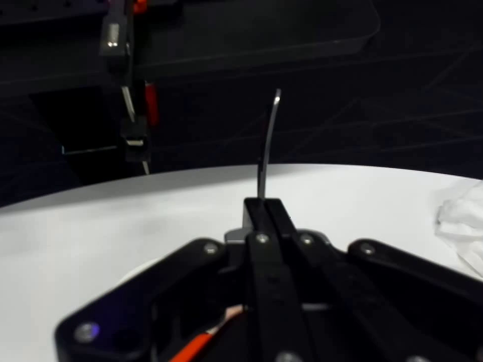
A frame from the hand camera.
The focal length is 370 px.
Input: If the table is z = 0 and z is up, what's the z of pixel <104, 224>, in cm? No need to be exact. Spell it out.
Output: zero centimetres
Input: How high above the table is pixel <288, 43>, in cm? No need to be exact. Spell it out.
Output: fifteen centimetres
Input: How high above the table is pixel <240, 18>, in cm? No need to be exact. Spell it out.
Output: fifteen centimetres
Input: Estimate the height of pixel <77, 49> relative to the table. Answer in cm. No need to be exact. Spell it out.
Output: fourteen centimetres
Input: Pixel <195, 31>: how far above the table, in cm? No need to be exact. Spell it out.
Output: fifteen centimetres
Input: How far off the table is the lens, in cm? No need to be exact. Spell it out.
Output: thirty-six centimetres
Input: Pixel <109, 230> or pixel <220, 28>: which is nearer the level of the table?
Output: pixel <109, 230>
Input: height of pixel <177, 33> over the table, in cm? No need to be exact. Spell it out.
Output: fifteen centimetres
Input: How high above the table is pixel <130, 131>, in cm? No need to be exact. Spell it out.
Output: ten centimetres
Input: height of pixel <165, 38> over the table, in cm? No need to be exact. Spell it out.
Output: fifteen centimetres
